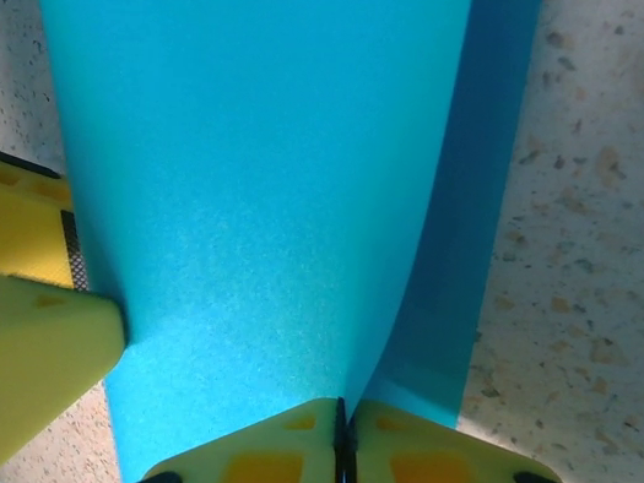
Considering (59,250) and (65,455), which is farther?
(65,455)

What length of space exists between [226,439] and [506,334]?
5.1 cm

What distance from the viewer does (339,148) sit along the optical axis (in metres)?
0.091

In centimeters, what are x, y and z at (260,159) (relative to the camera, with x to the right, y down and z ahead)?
(-1.3, -1.7, 10.0)

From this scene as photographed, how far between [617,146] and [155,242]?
0.324ft

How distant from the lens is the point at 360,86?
0.085 m

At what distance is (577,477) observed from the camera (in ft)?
0.274

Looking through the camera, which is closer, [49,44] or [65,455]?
[49,44]

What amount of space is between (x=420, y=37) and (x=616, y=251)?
4.5cm

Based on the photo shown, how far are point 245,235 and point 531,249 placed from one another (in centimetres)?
5.9

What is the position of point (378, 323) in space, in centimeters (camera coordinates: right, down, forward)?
(1.2, 1.7, 9.8)

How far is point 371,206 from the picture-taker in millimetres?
91

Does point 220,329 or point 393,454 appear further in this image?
point 220,329

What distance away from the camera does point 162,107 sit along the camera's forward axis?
10.9 cm

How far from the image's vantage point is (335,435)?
0.243ft

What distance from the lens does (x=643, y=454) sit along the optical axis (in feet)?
0.247

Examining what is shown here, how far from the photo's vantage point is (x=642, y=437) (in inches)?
2.95

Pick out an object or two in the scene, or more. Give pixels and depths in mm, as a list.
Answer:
- sheet (263,155): 99 mm
